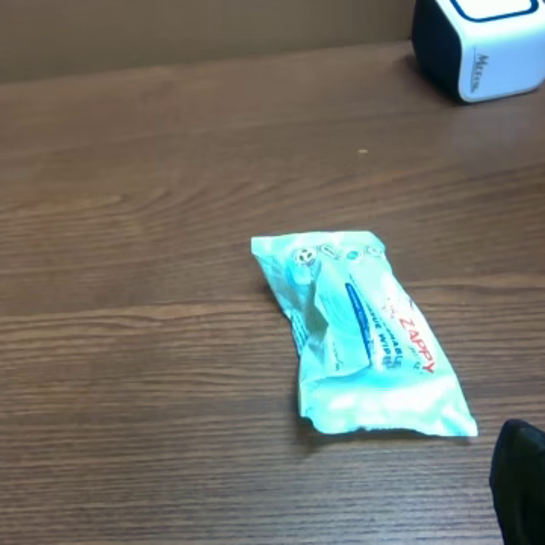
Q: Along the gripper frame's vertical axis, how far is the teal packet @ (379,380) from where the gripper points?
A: 7.6 cm down
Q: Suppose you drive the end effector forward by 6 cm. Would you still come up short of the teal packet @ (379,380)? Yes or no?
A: yes
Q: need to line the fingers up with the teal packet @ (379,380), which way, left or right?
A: right
